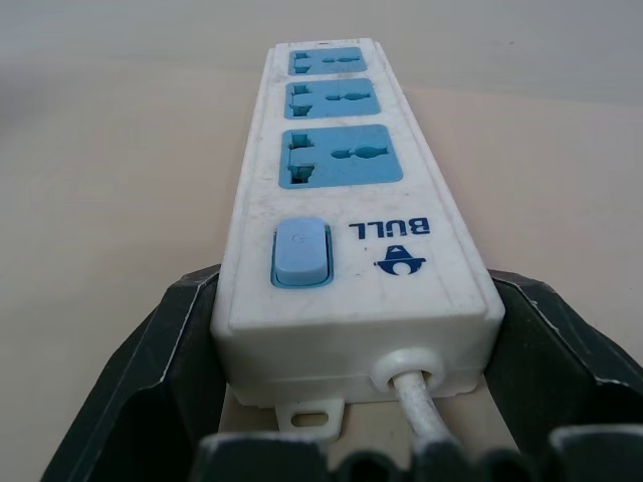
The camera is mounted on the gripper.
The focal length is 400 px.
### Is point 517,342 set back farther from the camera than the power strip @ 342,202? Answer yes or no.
no

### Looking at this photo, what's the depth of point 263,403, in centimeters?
about 8.6 centimeters

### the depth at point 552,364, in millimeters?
about 64 millimeters

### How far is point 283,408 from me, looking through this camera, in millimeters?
about 86 millimeters

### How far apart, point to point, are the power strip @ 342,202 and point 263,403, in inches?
about 1.9 inches

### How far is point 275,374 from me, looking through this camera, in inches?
about 3.1 inches

